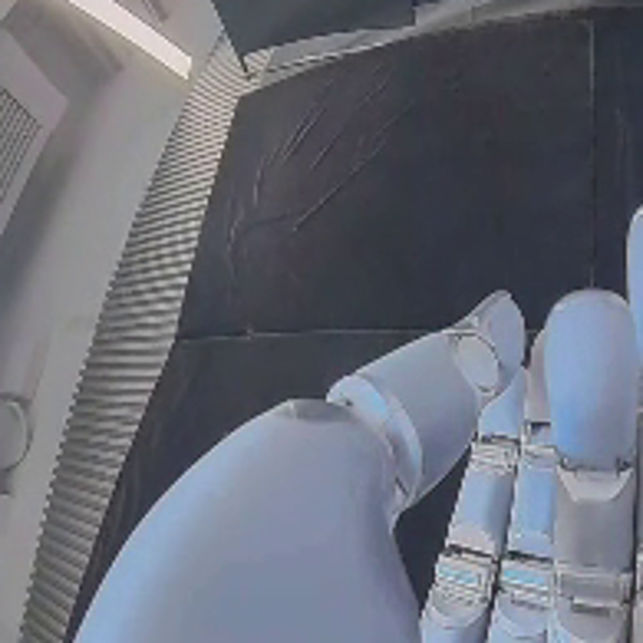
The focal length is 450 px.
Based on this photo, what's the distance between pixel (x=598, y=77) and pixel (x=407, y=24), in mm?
Approximately 537 millimeters
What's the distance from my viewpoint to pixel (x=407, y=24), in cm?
Approximately 124.0 centimeters
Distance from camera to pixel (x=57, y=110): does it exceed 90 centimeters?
Yep
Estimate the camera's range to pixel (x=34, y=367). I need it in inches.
Approximately 67.8 inches
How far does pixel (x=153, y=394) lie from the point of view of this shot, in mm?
Approximately 1264 millimeters
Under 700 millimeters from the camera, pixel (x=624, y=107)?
Nope
